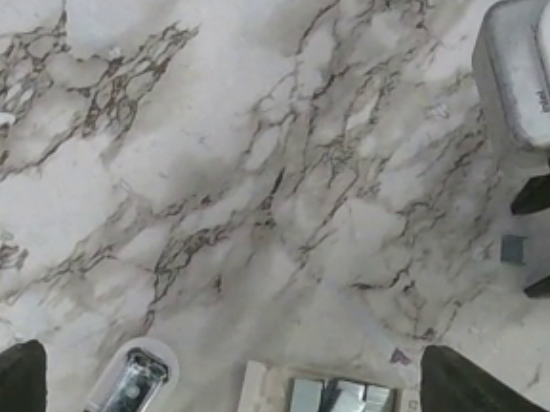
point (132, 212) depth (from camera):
32cm
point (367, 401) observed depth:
31cm
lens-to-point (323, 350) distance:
32cm
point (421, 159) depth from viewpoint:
35cm
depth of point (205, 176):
33cm
